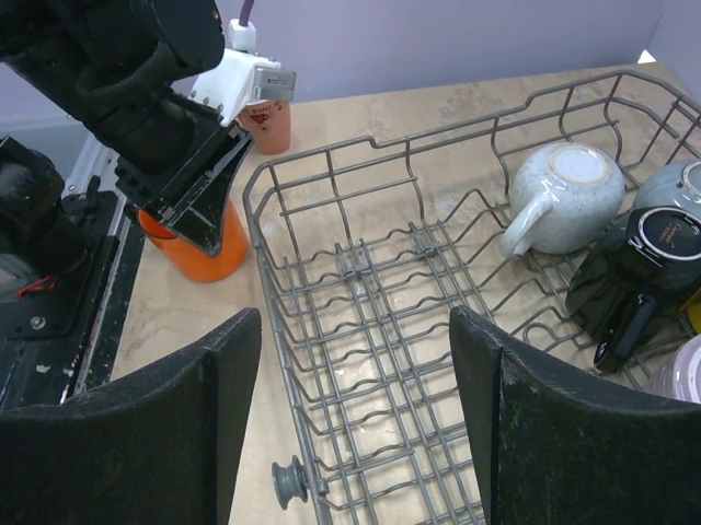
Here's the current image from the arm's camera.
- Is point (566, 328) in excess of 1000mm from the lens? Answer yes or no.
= No.
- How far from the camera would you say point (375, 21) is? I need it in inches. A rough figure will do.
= 22
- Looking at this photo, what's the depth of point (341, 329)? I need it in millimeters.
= 417
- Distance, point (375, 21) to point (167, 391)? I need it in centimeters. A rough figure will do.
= 61
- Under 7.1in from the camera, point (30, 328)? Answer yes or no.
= No.
